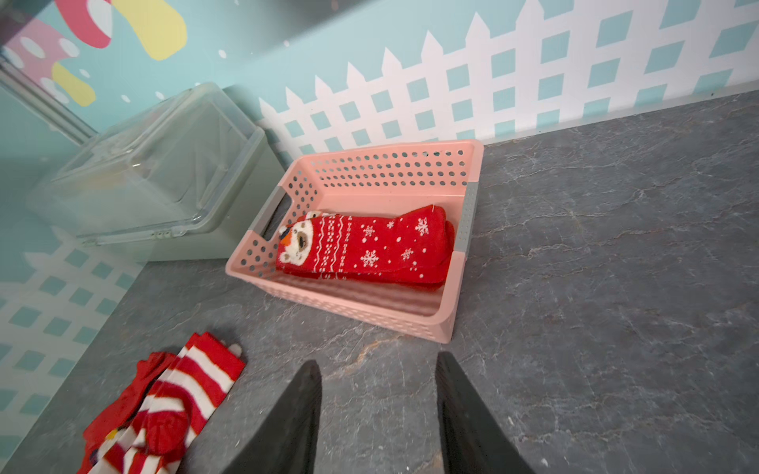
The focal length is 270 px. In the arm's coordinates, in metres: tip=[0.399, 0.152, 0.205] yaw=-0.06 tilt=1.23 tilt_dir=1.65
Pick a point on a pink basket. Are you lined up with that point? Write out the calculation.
Pink basket: pixel (388, 180)
Spot straight below the gripper: (457, 445)
Gap right in the image ≈ -0.039 m
Gap up in the image ≈ 0.308 m
Image right, in the arm's axes = (cos(yaw), sin(yaw)) = (cos(-0.06), sin(-0.06)) = (0.998, -0.060)
Image up, in the arm's axes = (-sin(yaw), cos(yaw)) = (0.060, 0.998)
Move = gap right * image right + gap up * image up = -0.039 * (0.998, -0.060) + 0.308 * (0.060, 0.998) = (-0.020, 0.310) m
Goal = tip + move = (0.399, 0.152) + (-0.020, 0.310) = (0.379, 0.462) m
Distance to move = sqrt((-0.020)^2 + 0.310^2) = 0.311 m
Lined up (within 0.02 m)? 0.311 >= 0.02, so no
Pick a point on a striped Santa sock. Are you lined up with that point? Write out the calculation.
Striped Santa sock: pixel (188, 390)
Spot straight below the gripper: (457, 445)
Gap right in the image ≈ -0.332 m
Gap up in the image ≈ 0.060 m
Image right, in the arm's axes = (cos(yaw), sin(yaw)) = (cos(-0.06), sin(-0.06)) = (0.998, -0.060)
Image up, in the arm's axes = (-sin(yaw), cos(yaw)) = (0.060, 0.998)
Move = gap right * image right + gap up * image up = -0.332 * (0.998, -0.060) + 0.060 * (0.060, 0.998) = (-0.328, 0.080) m
Goal = tip + move = (0.399, 0.152) + (-0.328, 0.080) = (0.071, 0.232) m
Distance to move = sqrt((-0.328)^2 + 0.080^2) = 0.338 m
Lined up (within 0.02 m)? 0.338 >= 0.02, so no
